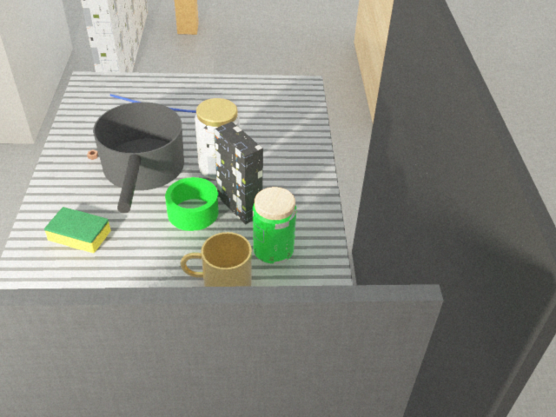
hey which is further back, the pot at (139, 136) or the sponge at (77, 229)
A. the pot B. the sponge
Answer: A
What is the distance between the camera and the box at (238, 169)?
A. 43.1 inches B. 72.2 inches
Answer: A
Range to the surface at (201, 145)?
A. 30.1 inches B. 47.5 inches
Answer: B
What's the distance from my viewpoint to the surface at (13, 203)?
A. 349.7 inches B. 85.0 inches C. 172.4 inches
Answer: B
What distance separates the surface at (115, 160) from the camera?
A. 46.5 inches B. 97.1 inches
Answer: A
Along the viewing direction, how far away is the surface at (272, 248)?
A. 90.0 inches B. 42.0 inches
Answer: B
